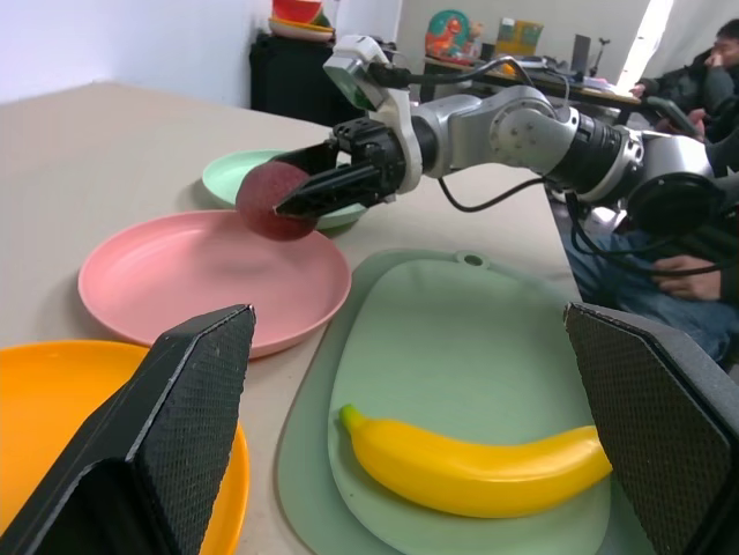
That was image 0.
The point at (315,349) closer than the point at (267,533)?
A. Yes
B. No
B
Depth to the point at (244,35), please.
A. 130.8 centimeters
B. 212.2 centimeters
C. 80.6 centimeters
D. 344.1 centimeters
A
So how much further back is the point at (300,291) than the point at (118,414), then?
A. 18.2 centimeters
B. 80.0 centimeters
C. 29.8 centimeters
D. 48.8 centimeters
C
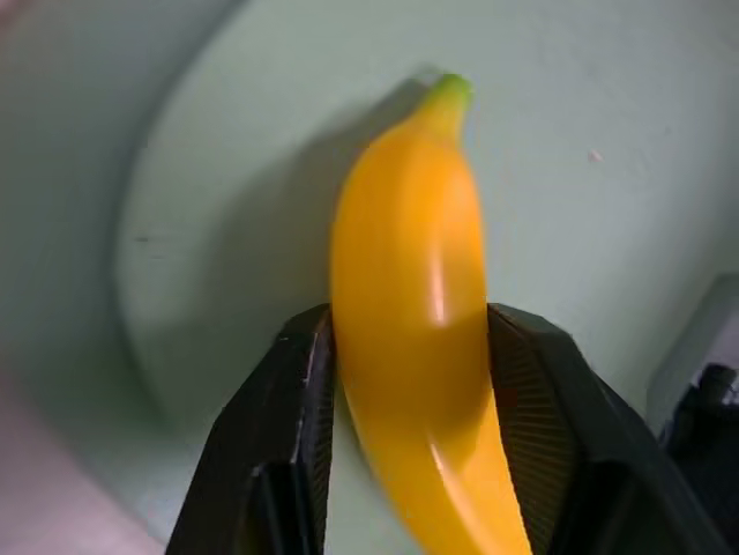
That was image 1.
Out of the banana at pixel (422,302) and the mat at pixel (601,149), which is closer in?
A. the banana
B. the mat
A
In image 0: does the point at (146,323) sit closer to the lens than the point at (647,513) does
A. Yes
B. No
B
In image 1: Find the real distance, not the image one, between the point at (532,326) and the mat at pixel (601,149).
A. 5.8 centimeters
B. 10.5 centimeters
B
